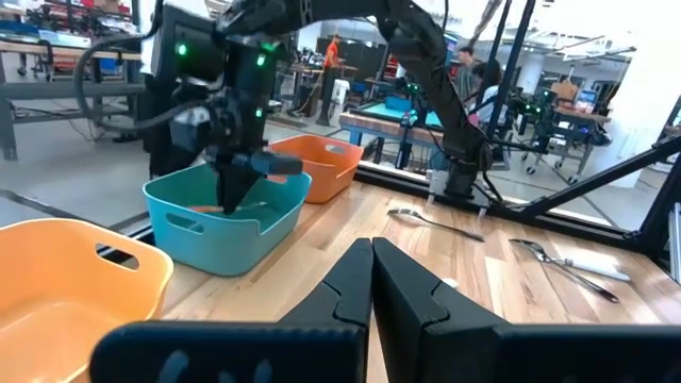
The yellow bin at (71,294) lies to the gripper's left.
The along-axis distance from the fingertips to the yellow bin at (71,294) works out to 152 mm.
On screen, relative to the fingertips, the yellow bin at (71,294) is lower.
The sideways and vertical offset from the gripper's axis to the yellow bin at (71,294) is 246 mm left and 128 mm down.
